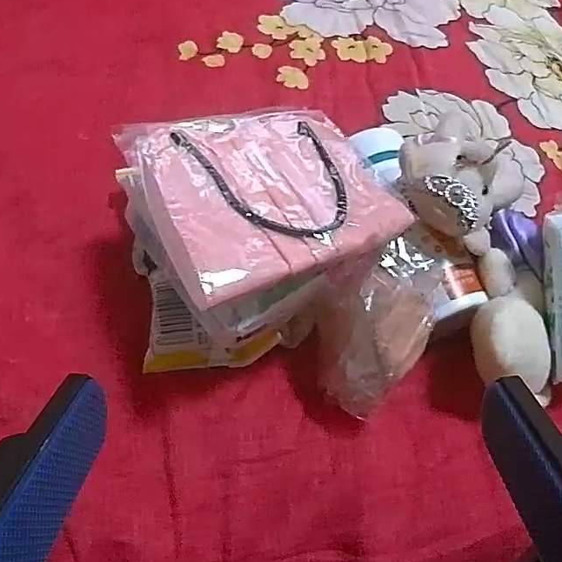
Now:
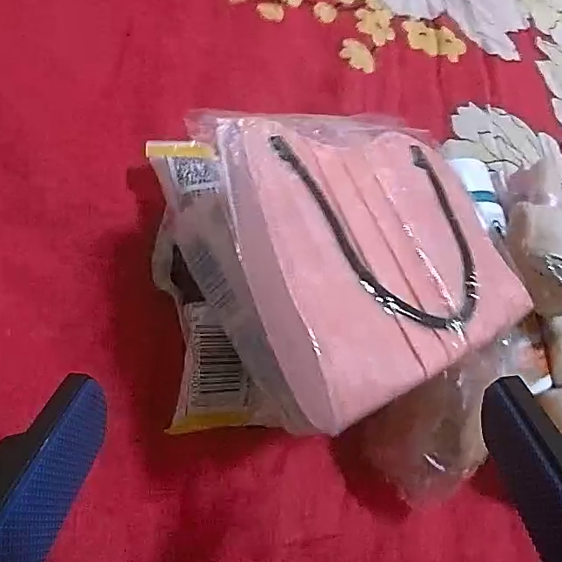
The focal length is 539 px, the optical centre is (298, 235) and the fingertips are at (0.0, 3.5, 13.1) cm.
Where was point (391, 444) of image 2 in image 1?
[325, 362]
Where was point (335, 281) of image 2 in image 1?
[218, 221]
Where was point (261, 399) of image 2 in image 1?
[208, 336]
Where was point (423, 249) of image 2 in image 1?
[298, 187]
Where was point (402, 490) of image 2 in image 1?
[342, 401]
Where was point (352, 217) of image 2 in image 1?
[235, 175]
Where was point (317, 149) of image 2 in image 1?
[209, 136]
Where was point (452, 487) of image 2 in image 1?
[396, 399]
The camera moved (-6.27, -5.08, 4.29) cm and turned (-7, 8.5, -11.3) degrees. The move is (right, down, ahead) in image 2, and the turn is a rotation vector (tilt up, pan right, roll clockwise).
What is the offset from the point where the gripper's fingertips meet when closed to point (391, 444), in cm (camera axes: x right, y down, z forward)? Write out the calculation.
Match in image 1: (325, 362)
Lens distortion: large, but it has little effect on this depth
With the camera's turn undone = (325, 362) rotated by (7, -8.5, 11.3) degrees = (227, 290)
Disparity in x = 227 - 391 = -164 px
Pixels from centre = 227 - 298 = -71 px
Depth = (focal length · move right - pixels from centre · move ahead) / disparity = (539 · (-6.27) - (-71) · 4.29) / (-164) = (-3379.53 - (-304.59)) / (-164) = -3074.94 / (-164) = 18.7 cm
Right of the camera ≈ 3.4 cm
Down from the camera ≈ 7.8 cm
Offset = (right, down, depth) - fingertips = (3.4, 7.8, 18.7) - (0.0, 3.5, 13.1) = (3.4, 4.3, 5.6) cm
Is that point where the fingertips would close? no
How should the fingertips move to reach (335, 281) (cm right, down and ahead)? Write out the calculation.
Match in image 1: (218, 221)
Lens distortion: small
With the camera's turn undone = (218, 221) rotated by (7, -8.5, 11.3) degrees = (144, 129)
Disparity in x = 144 - 335 = -191 px
Pixels from centre = 144 - 298 = -154 px
Depth = (focal length · move right - pixels from centre · move ahead) / disparity = (539 · (-6.27) - (-154) · 4.29) / (-191) = (-3379.53 - (-660.66)) / (-191) = -2718.87 / (-191) = 14.2 cm
Right of the camera = (x - centre x) · depth / focal length = (335 - 298) · 14.2 / 539 = 1.0 cm
Down from the camera = (y - centre y) · depth / focal length = (281 - 235) · 14.2 / 539 = 1.2 cm
Offset = (right, down, depth) - fingertips = (1.0, 1.2, 14.2) - (0.0, 3.5, 13.1) = (1.0, -2.3, 1.1) cm
Is that point where the fingertips would close? no
